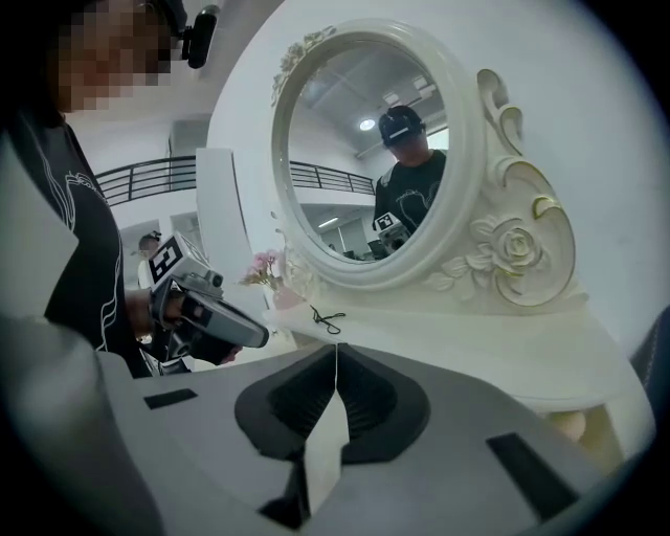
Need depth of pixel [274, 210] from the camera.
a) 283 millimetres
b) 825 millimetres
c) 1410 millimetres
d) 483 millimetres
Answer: d)
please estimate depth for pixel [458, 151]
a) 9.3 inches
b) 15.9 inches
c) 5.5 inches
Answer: c)
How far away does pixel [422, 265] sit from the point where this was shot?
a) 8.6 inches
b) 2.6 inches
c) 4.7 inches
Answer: a)
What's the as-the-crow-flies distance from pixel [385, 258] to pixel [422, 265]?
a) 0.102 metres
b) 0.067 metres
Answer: b)
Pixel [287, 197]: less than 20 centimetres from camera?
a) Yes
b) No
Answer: b)
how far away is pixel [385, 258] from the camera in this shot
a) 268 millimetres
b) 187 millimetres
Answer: a)
